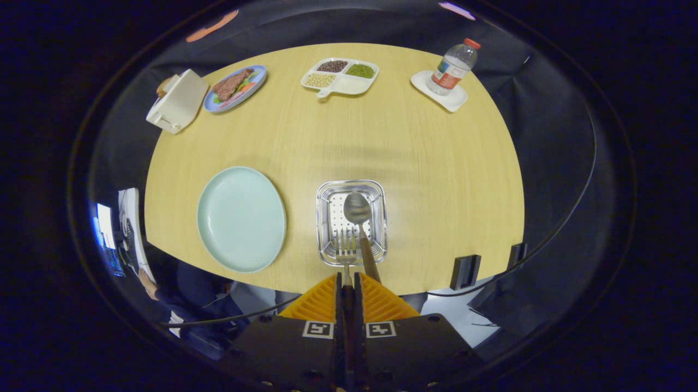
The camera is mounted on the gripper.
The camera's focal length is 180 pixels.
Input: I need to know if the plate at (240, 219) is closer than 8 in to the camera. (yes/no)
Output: No.
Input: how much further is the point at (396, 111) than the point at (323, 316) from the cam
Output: About 8.9 in.
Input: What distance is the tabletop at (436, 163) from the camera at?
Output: About 11.7 in.
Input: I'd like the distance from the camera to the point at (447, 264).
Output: About 11.0 in.
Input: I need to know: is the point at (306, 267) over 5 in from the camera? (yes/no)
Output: Yes.
